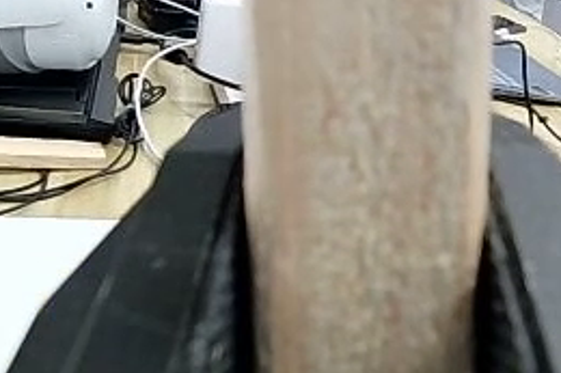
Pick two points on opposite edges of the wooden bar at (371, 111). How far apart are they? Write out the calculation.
Actual size ≈ 2.4 cm
Edges: (244, 111), (488, 111)
Size in the image = 488 − 244 = 244 px
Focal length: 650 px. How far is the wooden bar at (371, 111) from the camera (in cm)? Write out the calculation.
Depth = focal length × actual size ÷ size in the image = 650 × 2.4 ÷ 244 = 6.4 cm
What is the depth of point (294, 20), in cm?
6.2
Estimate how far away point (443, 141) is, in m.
0.062
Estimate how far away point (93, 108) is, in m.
0.503
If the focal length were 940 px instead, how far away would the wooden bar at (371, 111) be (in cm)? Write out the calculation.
Depth = focal length × actual size ÷ size in the image = 940 × 2.4 ÷ 244 = 9.2 cm
